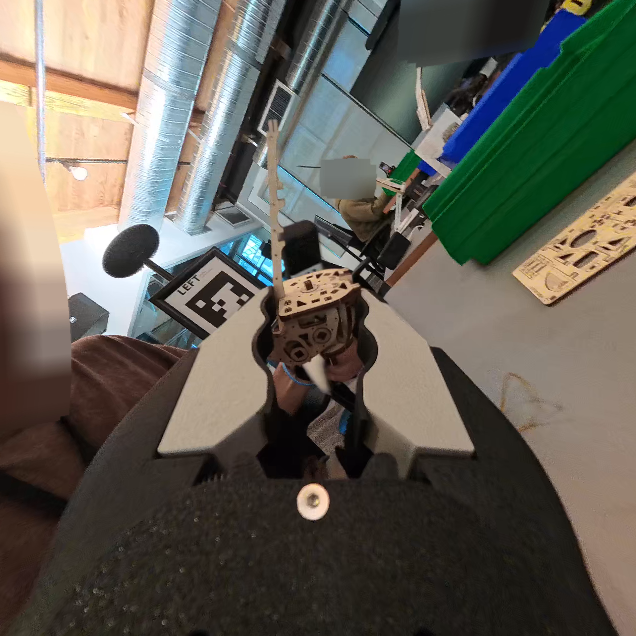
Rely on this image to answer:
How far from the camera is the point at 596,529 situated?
13.0 centimetres

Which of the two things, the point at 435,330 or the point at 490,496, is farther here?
the point at 435,330

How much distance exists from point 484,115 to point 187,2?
2.716m

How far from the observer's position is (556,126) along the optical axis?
28.9cm

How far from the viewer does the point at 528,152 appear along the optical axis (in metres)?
0.305

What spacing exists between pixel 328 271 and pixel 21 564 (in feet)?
1.210

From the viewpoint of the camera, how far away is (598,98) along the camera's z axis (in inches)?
10.71

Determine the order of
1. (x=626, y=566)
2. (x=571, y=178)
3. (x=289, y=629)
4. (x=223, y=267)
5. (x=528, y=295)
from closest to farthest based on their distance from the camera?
1. (x=289, y=629)
2. (x=626, y=566)
3. (x=528, y=295)
4. (x=571, y=178)
5. (x=223, y=267)

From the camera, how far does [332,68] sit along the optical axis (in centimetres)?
423.6

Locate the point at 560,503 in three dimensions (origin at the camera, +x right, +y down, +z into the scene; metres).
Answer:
(0.048, 0.037, 0.053)

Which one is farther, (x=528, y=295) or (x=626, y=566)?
(x=528, y=295)

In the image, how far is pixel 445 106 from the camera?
11.320 feet

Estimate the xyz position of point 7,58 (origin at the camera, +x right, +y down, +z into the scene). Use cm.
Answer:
(-215.6, -180.4, 185.5)

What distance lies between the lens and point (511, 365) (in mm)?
235

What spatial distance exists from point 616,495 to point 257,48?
386.4 cm

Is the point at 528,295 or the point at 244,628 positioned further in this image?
the point at 528,295

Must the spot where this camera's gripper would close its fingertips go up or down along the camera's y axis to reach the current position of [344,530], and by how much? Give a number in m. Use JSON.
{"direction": "down", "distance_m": 0.052}

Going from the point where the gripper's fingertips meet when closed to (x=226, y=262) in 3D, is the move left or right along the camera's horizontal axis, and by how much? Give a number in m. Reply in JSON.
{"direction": "left", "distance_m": 0.273}

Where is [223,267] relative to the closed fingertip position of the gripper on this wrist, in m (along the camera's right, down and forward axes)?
(-0.279, -0.136, 0.639)

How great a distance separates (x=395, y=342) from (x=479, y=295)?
1.041 feet

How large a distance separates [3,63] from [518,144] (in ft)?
10.393

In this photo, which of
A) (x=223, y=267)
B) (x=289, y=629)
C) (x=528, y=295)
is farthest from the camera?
(x=223, y=267)

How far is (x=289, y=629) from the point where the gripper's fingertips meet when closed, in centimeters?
12.9

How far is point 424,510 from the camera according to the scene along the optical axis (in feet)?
0.158

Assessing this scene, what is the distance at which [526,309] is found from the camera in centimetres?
26.3

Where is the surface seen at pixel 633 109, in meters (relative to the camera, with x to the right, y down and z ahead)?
(0.322, -0.213, 0.272)

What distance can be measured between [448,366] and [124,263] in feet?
6.833
